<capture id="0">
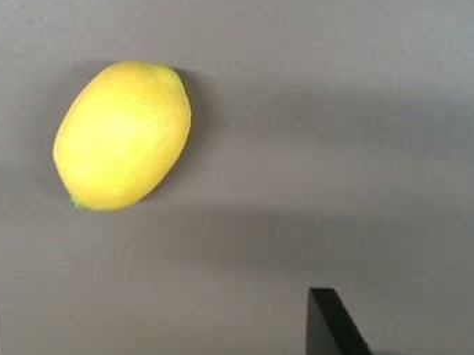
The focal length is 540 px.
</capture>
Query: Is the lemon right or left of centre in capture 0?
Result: left
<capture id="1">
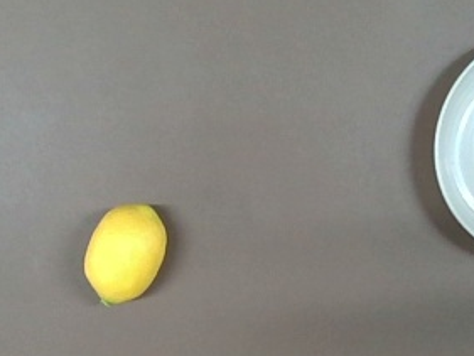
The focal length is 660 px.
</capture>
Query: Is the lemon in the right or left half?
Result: left
